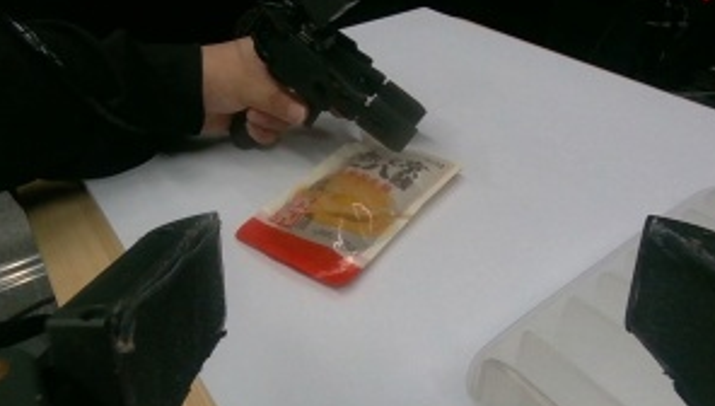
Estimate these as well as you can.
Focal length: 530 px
- Which of the two, the spot at (556,325) or the spot at (363,42), is further from the camera? Answer in a sentence.
- Ranking the spot at (556,325) and the spot at (363,42) by depth, the farther comes out as the spot at (363,42).
- Need depth of the packet at (351,206) from the camera. Answer in a sentence.
- In this image, the depth of the packet at (351,206) is roughly 35.0 centimetres.
- Any idea how far the spot at (689,27) is from the packet at (351,206)? Answer in a sentence.
- Between the spot at (689,27) and the packet at (351,206), the distance is 191.7 centimetres.
